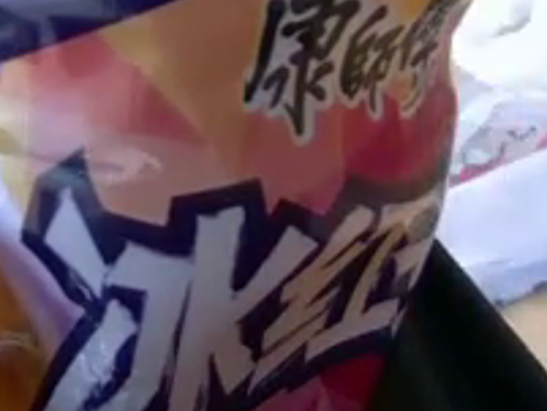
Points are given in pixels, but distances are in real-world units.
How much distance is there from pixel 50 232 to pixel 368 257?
0.03m

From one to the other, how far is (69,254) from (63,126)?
0.47 inches

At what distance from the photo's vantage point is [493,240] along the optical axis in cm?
47.8

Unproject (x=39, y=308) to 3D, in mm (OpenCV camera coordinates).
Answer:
(-21, 9, 78)

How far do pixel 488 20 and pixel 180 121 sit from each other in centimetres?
51.2

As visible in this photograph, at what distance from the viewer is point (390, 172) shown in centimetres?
8.2

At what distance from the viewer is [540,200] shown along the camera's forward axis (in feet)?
1.56

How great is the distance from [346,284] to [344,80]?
0.068 feet

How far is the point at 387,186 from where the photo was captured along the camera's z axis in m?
0.08

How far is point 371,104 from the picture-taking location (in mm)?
77

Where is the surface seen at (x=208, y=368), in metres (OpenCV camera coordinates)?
(-0.006, 0.015, 0.082)

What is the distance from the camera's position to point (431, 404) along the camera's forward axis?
0.09 metres

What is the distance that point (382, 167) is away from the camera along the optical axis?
3.18 inches

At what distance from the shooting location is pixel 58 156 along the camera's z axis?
70 mm

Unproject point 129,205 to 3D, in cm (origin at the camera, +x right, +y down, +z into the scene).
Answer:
(-1.2, 0.0, 7.2)

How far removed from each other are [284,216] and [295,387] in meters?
0.02

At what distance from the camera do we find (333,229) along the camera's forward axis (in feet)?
0.27
